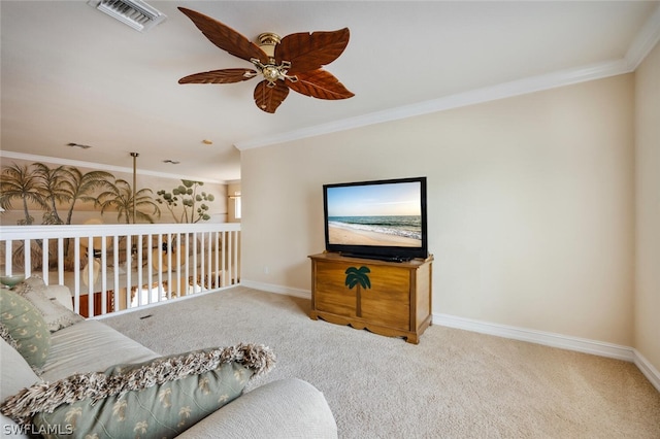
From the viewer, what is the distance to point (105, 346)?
145 cm

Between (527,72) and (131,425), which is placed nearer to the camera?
(131,425)

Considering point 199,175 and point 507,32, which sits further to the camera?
point 199,175

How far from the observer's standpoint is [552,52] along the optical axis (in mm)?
2002

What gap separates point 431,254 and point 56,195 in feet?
21.2

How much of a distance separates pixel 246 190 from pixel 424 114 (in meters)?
2.88

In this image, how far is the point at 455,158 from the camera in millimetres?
2725

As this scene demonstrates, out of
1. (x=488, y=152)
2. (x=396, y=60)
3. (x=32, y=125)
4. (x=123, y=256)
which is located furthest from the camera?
(x=123, y=256)

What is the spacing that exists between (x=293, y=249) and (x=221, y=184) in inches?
201

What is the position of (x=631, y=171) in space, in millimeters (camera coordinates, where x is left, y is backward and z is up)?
(-2342, -2076, 372)

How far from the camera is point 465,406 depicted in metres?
1.58

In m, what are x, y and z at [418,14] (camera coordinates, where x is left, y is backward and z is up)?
(-0.54, -1.64, 1.26)

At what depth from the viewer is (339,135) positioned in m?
3.46

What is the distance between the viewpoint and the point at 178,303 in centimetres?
345

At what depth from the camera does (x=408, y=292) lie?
7.87 feet

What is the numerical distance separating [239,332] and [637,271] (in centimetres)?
334

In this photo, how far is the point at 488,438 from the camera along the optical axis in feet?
4.45

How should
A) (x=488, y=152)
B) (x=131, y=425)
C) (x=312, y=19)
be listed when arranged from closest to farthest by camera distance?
1. (x=131, y=425)
2. (x=312, y=19)
3. (x=488, y=152)

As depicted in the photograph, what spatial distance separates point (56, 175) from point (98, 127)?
250cm

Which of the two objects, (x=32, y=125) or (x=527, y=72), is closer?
(x=527, y=72)

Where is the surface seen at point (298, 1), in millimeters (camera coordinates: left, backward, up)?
(182, -1551, 1265)

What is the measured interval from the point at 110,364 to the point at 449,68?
2.96m

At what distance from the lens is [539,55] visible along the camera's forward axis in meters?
2.04
